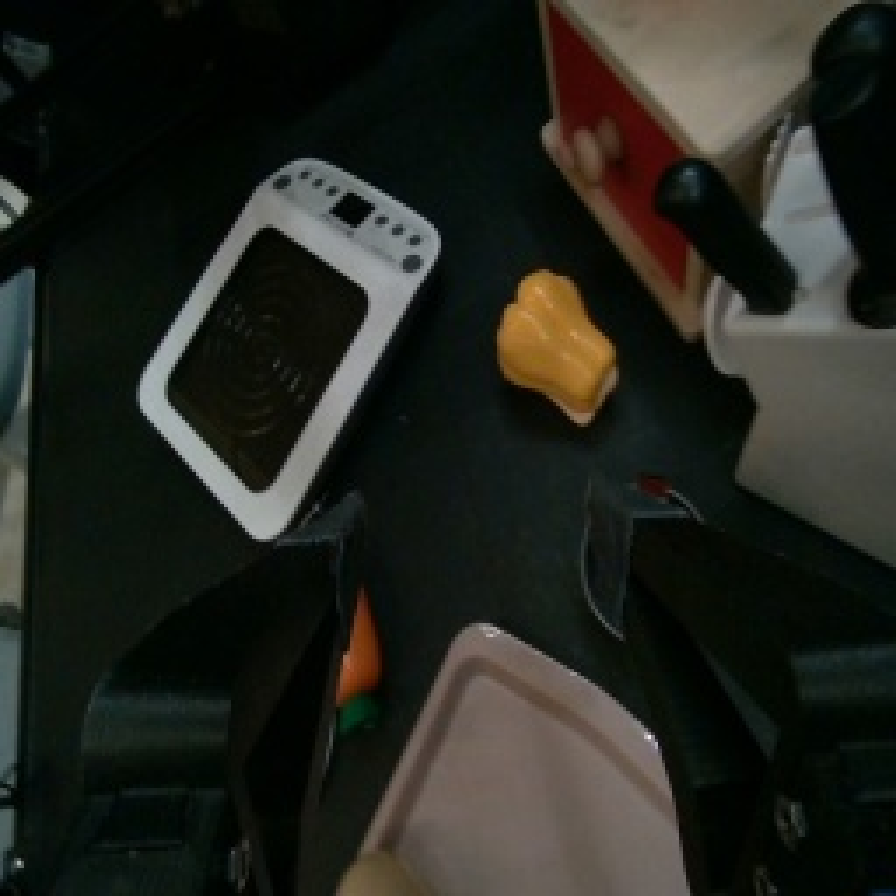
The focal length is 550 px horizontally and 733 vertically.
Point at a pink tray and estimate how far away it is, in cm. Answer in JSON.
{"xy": [526, 754], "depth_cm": 26.7}
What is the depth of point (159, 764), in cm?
6.9
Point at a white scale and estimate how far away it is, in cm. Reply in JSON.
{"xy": [292, 334], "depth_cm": 34.7}
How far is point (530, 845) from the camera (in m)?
0.256
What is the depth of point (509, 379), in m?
0.302
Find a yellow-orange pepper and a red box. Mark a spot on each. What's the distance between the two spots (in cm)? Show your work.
Yellow-orange pepper: at (551, 344), depth ≈ 28.0 cm
Red box: at (719, 124), depth ≈ 20.6 cm
Offset across the image ≈ 7.3 cm
Depth offset = 28.0 - 20.6 = 7.4 cm
Total distance = √(offset across the image² + depth offset²) = √(7.3² + 7.4²) = 10.4 cm
